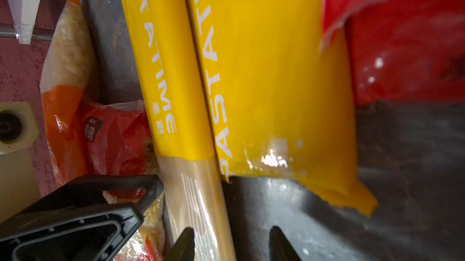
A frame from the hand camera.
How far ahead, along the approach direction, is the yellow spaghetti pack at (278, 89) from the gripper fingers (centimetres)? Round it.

1

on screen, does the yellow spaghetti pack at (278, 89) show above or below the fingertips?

above

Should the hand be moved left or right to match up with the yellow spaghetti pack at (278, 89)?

right

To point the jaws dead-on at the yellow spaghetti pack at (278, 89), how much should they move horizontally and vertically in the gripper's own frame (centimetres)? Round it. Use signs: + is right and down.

[2, -7]

